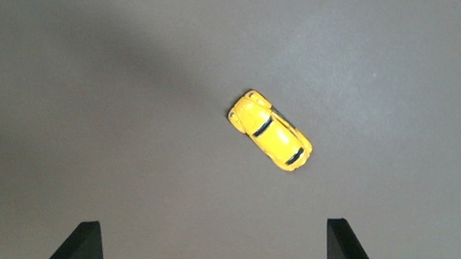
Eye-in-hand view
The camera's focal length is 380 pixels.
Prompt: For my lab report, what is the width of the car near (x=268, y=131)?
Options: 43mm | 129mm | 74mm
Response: 43mm

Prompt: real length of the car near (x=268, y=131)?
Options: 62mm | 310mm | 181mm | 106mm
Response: 106mm

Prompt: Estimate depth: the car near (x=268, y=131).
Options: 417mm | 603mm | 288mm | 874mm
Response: 417mm

